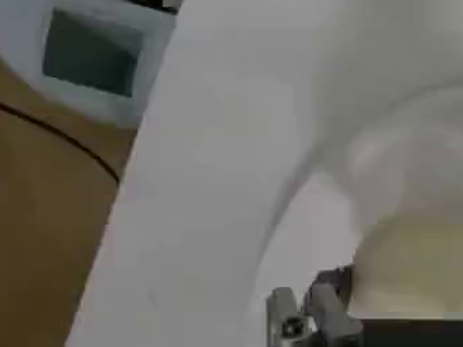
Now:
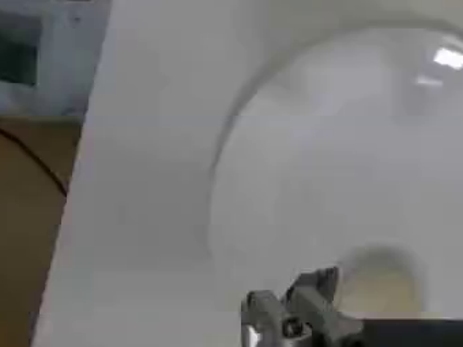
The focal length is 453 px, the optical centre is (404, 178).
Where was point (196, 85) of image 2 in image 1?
[256, 139]
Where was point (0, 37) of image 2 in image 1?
[108, 48]
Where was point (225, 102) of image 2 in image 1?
[287, 164]
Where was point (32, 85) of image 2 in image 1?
[129, 97]
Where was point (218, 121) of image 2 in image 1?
[276, 188]
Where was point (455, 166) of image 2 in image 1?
out of view
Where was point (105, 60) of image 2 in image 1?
[154, 102]
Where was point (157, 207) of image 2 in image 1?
[190, 290]
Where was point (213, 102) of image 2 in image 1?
[273, 163]
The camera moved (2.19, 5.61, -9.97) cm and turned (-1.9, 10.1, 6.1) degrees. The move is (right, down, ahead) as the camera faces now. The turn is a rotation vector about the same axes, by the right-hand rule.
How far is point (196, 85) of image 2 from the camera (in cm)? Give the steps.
Same point in image 1: (256, 139)
Lens distortion: small
With the camera's turn undone = (256, 139) rotated by (1.9, -10.1, -6.1) degrees = (156, 142)
Shift in y = 142 − 85 = 57 px
Pixels from centre = 142 − 178 = -36 px
Depth = (focal length × move down − pixels from centre × move ahead) / shift = (453 × 5.61 − (-36) × (-9.97)) / 57 = (2541.33 − 358.92) / 57 = 2182.41 / 57 = 38.3 cm
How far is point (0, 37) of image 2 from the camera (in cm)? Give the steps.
Same point in image 1: (108, 48)
Lens distortion: too large to triangulate
Depth ≈ 80.5 cm
